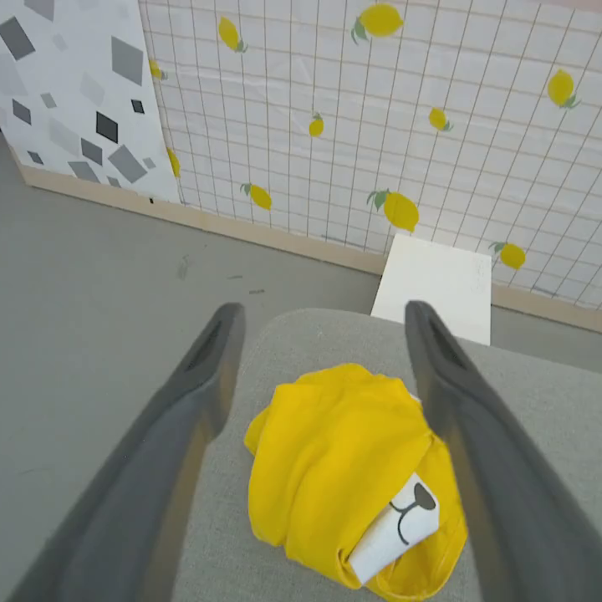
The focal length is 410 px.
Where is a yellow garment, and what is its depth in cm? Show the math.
Position in the image: (340, 440)
Opposite edges: (316, 570), (404, 386)
Size in pixels = √((404 − 316)² + (570 − 386)²) = 204 px
Actual size ≈ 13.6 cm
Depth = focal length × actual size / size in pixels = 410 × 13.6 / 204 = 27.3 cm
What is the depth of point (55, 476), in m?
0.662
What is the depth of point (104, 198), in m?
1.184
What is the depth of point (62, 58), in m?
0.898
